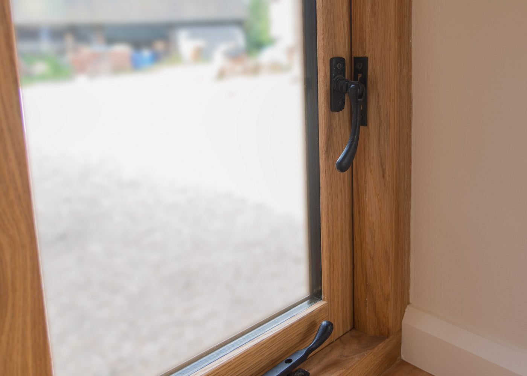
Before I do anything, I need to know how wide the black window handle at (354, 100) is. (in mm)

I'd say 39 millimetres.

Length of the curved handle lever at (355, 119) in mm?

Somewhere around 97 millimetres.

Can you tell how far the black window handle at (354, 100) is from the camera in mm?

Approximately 779 millimetres.

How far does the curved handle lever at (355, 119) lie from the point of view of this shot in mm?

It's 781 millimetres away.

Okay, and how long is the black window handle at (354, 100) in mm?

119 millimetres.

